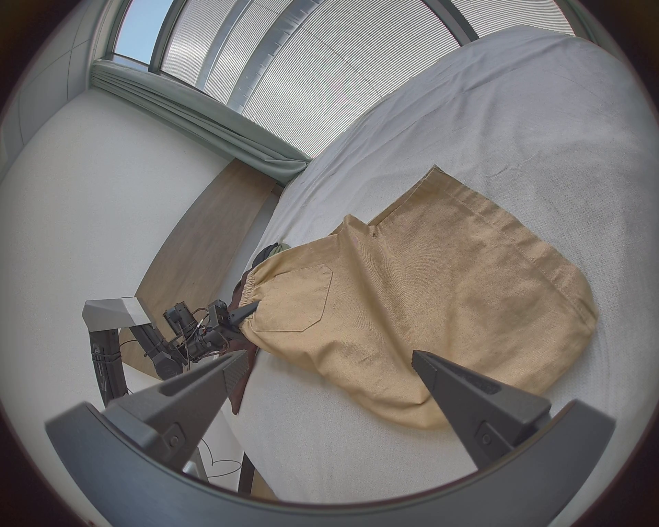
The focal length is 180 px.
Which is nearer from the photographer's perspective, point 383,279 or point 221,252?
point 383,279

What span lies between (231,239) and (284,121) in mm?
861

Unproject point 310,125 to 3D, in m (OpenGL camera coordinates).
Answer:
(-0.121, 0.933, -1.004)

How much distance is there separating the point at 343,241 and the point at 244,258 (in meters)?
0.92

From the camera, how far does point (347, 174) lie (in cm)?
49.0

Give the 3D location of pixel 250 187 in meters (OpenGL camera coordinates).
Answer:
(-0.572, 0.565, -1.186)

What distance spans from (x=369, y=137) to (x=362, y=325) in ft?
1.98

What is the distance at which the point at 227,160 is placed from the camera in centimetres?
114.8

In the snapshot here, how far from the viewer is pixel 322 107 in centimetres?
89.9

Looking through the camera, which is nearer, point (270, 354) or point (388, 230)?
point (388, 230)

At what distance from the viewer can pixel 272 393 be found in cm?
28.1

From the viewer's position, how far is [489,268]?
125 mm

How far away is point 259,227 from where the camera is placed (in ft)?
3.77

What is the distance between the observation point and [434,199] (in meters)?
0.20

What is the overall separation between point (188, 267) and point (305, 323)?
90.7 cm

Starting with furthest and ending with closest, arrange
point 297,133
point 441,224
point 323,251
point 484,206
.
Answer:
point 297,133 → point 323,251 → point 441,224 → point 484,206

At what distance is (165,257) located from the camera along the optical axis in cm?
73.0

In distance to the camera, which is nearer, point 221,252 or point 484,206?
point 484,206

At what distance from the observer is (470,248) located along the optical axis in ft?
0.48

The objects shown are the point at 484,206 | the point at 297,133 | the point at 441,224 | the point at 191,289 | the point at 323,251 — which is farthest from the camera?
the point at 297,133

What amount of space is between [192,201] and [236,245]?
1.376ft

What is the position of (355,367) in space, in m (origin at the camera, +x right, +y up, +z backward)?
(0.028, -0.108, -0.168)

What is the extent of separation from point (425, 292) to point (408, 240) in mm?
74
